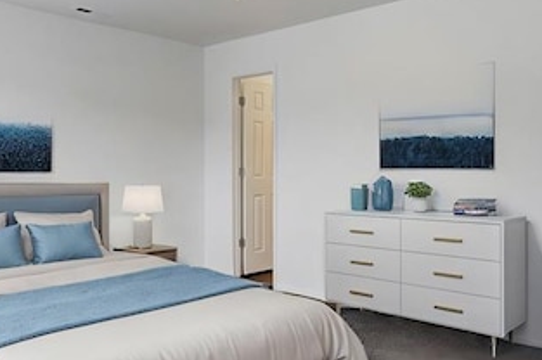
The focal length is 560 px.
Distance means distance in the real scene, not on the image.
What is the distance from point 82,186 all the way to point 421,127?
288cm

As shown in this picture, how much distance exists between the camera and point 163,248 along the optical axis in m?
5.05

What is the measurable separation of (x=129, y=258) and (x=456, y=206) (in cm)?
229

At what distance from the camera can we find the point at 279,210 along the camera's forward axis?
5.22 meters

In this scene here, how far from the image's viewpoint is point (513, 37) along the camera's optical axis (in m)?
3.56

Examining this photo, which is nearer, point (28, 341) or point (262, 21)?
point (28, 341)

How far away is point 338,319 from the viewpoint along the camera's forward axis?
9.47 feet

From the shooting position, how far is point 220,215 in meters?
5.83

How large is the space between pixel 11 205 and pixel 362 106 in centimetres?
282

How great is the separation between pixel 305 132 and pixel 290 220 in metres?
0.82

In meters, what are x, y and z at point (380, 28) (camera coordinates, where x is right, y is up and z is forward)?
(0.89, 1.22, 4.38)

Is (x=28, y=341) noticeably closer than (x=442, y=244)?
Yes

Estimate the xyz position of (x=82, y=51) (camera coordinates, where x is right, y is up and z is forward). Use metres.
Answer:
(-1.61, 1.12, 5.03)

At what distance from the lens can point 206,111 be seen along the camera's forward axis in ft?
19.5

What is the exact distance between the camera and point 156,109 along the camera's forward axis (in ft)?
18.2

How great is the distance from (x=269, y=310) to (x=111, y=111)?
315cm

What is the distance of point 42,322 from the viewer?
249 cm

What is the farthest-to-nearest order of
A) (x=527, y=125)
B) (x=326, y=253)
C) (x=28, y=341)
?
(x=326, y=253)
(x=527, y=125)
(x=28, y=341)

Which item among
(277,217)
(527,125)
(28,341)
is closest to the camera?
(28,341)

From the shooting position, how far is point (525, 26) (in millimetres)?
3489

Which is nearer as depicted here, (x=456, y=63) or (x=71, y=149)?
(x=456, y=63)

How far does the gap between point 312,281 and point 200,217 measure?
5.03 feet

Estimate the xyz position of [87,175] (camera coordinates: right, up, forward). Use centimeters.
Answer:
(-156, 4, 505)
